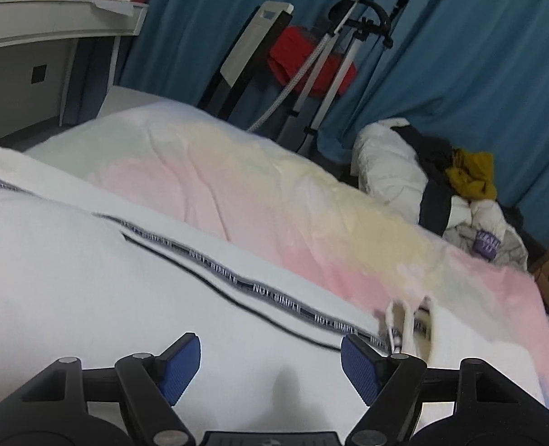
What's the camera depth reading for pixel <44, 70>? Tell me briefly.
Roughly 4.1 feet from the viewpoint.

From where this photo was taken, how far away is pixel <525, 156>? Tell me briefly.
I'd estimate 4.3 feet.

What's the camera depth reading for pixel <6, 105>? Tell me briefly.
3.7 feet from the camera.

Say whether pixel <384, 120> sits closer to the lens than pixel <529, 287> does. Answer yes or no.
No

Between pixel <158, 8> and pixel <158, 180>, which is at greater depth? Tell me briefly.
Pixel <158, 8> is more distant.

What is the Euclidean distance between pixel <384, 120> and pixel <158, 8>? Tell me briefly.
I get 3.9 feet.

